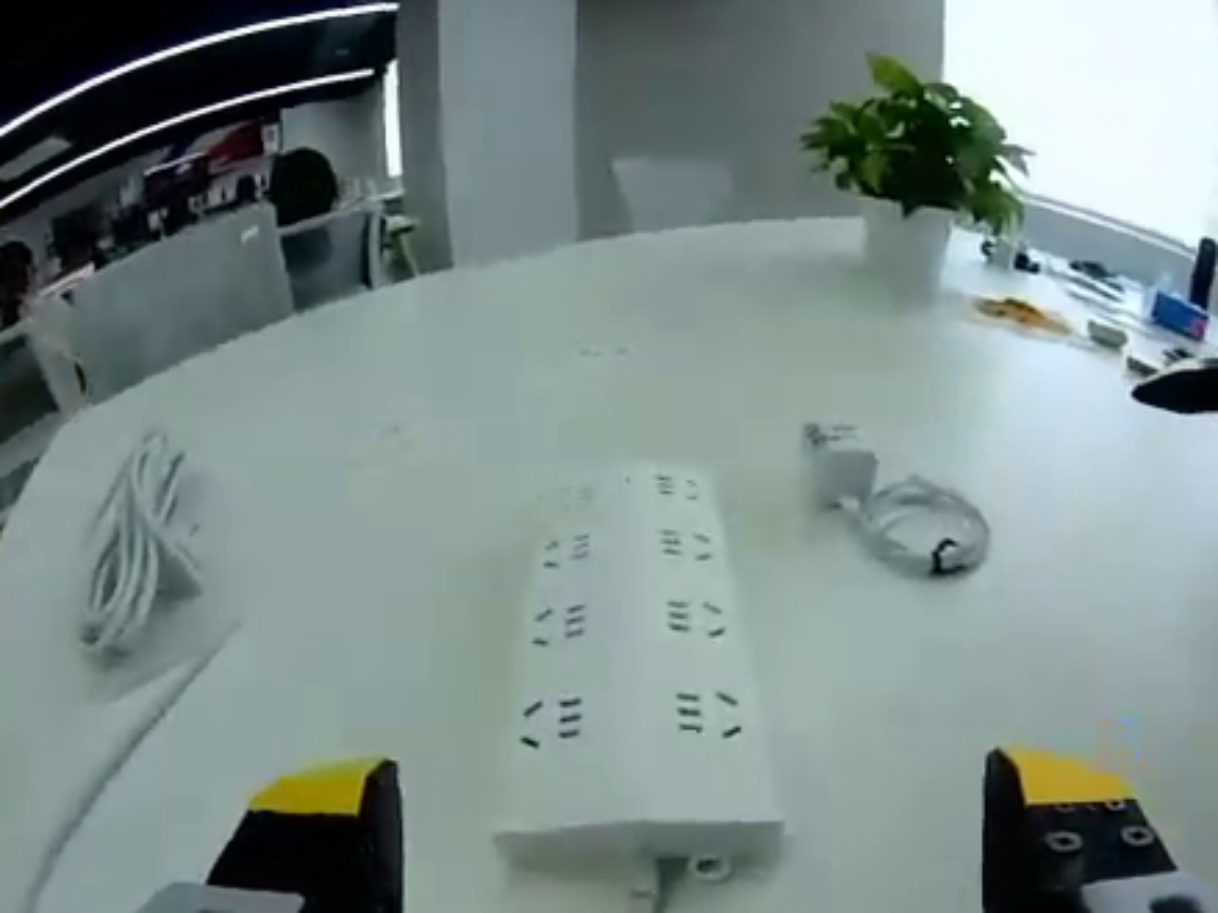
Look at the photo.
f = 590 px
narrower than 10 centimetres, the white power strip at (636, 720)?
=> yes
